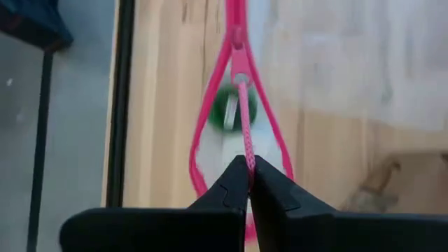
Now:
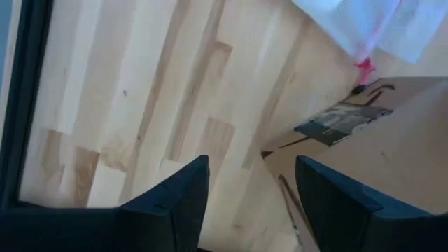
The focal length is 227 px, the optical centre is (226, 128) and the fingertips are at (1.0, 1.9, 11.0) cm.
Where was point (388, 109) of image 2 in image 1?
[395, 197]
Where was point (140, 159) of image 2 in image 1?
out of view
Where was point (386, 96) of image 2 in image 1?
[394, 178]
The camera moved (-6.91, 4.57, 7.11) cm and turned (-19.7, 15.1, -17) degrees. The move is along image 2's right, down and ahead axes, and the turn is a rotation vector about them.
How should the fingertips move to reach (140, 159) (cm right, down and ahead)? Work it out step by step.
In image 1: out of view, so can't triangulate
Estimated depth ≈ 33.1 cm
Right of the camera ≈ -12.6 cm
Down from the camera ≈ 4.7 cm
Offset = (right, down, depth) - fingertips = (-12.6, 4.7, 33.1) - (1.0, 1.9, 11.0) = (-13.6, 2.8, 22.1) cm
Is that point where the fingertips would close? no
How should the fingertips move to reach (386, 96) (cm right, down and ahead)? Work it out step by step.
In image 1: (394, 178)
Lens distortion: small
Without the rotation = (394, 178) rotated by (19.7, -15.1, 17) degrees = (304, 130)
Disparity in x = 304 - 386 = -82 px
Pixels from centre = 304 - 226 = 78 px
Depth = (focal length * move right - pixels from centre * move ahead) / disparity = (227 * (-6.91) - 78 * 7.11) / (-82) = (-1568.57 - 554.58) / (-82) = -2123.15 / (-82) = 25.9 cm
Right of the camera ≈ 18.5 cm
Down from the camera ≈ -3.7 cm
Offset = (right, down, depth) - fingertips = (18.5, -3.7, 25.9) - (1.0, 1.9, 11.0) = (17.5, -5.6, 14.9) cm
Is that point where the fingertips would close? no
